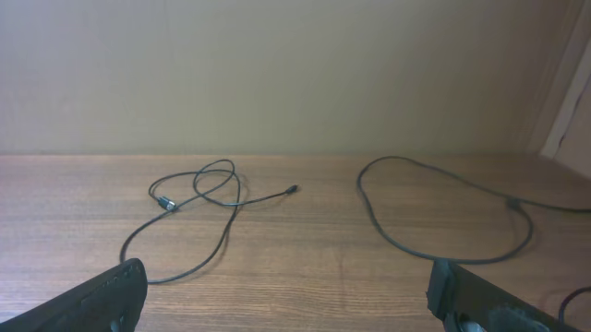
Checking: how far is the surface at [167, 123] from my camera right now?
61.9 cm

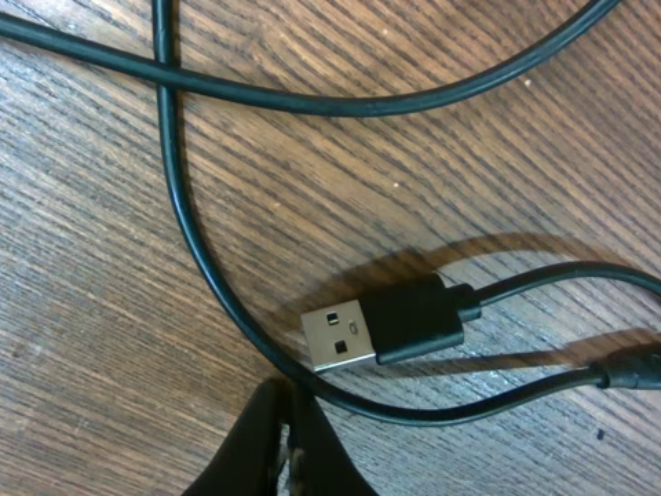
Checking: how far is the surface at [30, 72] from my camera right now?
7.2 cm

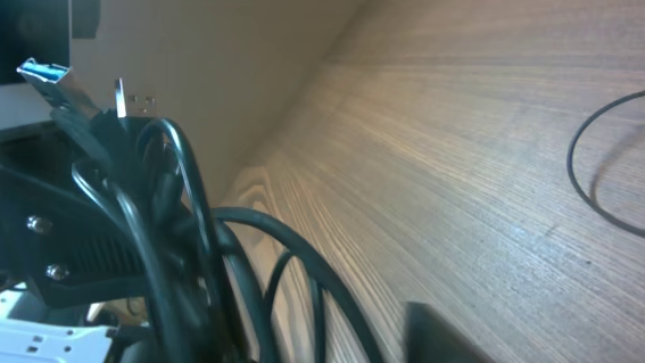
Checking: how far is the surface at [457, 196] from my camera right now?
36.4 cm

